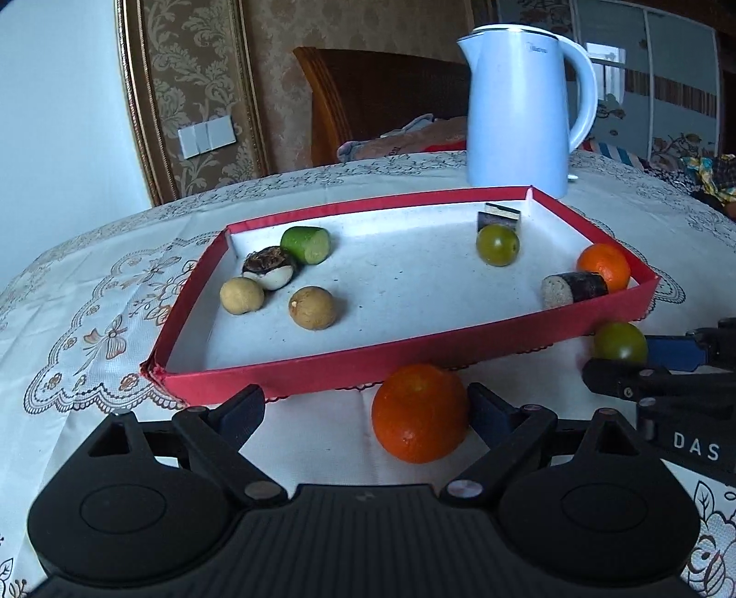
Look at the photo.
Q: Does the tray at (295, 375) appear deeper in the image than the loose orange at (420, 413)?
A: yes
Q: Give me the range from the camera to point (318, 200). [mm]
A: ~439 millimeters
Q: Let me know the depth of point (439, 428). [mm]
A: ~126 millimeters
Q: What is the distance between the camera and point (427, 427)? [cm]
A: ~12.6 centimeters
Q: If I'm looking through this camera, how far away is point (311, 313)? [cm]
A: ~20.6 centimeters
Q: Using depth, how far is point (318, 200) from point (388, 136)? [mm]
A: ~892 millimeters
